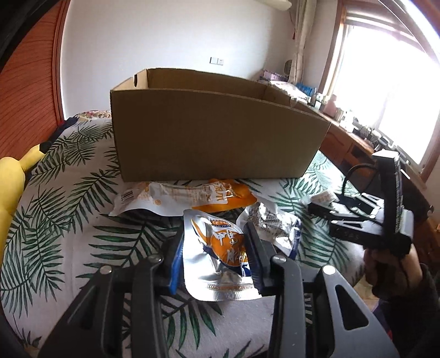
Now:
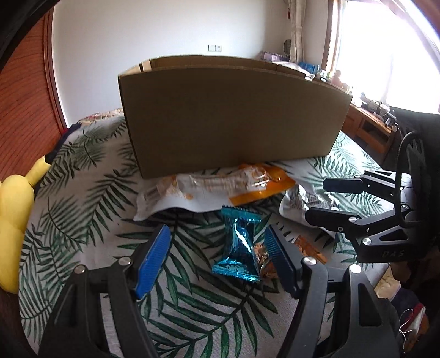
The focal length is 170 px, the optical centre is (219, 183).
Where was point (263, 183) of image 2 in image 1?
[225, 198]
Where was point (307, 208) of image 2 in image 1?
[263, 224]
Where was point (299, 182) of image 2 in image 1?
[262, 200]
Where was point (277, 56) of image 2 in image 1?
[276, 76]
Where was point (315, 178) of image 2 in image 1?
[282, 198]
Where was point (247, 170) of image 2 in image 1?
[212, 184]
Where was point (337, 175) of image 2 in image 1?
[307, 196]
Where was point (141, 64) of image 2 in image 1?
[136, 75]
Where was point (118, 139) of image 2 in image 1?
[108, 141]
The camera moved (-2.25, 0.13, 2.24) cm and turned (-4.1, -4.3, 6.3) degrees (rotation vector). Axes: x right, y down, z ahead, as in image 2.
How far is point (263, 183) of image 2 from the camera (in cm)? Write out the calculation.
Match in image 1: (225, 198)
Lens distortion: small
Corrected for the turn = (225, 198) rotated by (4.1, 4.3, -6.3) degrees = (239, 184)
Shift in x = 239 - 263 = -24 px
Pixels from centre = 239 - 219 = 20 px
Depth = (focal length · move right - pixels from centre · move ahead) / shift = (170 · (-2.25) - 20 · 2.24) / (-24) = (-382.5 - 44.8) / (-24) = -427.3 / (-24) = 17.8 cm
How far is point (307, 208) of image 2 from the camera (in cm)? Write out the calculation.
Match in image 1: (263, 224)
Lens distortion: too large to triangulate
Depth ≈ 15.3 cm
